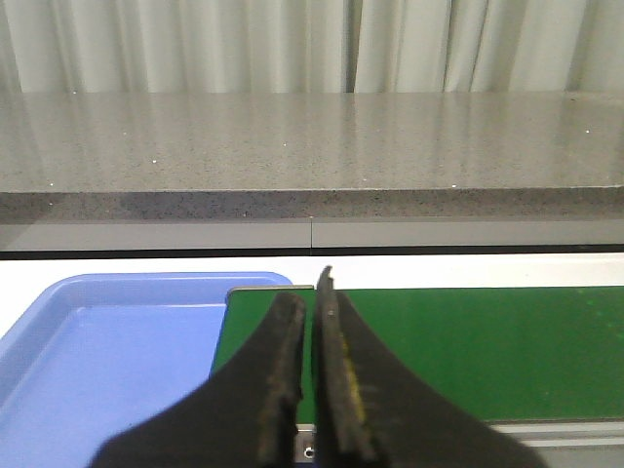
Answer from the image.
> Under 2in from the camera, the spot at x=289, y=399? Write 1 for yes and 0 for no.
0
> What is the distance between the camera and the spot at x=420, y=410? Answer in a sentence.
In camera coordinates, the spot at x=420, y=410 has a depth of 2.7in.
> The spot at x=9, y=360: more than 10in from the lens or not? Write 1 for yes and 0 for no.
1
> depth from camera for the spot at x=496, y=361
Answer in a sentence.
Judging by eye, the spot at x=496, y=361 is 13.8in from the camera.
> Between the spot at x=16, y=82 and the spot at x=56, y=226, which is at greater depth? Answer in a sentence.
Of the two, the spot at x=16, y=82 and the spot at x=56, y=226, the farther is the spot at x=16, y=82.
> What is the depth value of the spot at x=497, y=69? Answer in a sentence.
The image puts the spot at x=497, y=69 at a depth of 44.1in.
